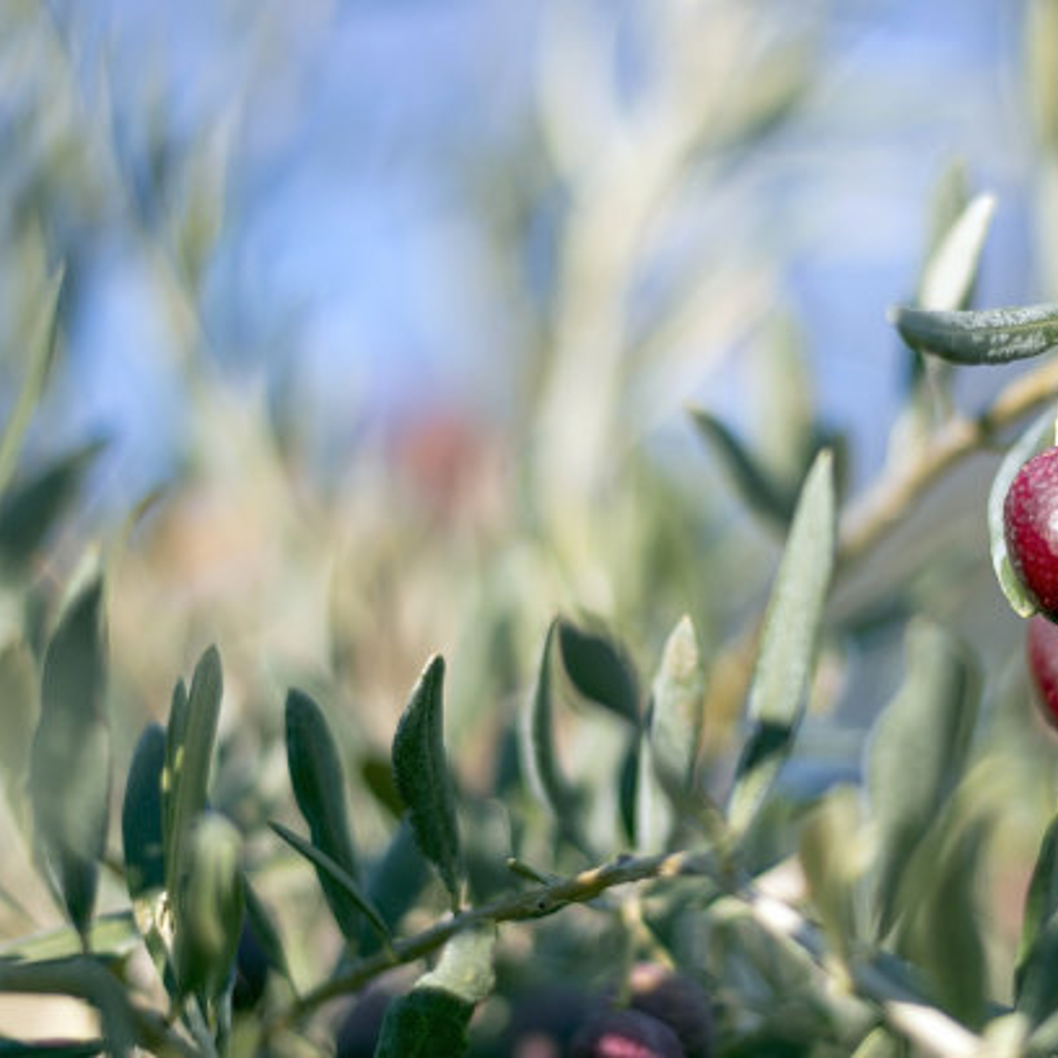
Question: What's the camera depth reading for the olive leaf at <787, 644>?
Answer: About 0.292 meters

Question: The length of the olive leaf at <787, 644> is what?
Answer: About 0.045 meters

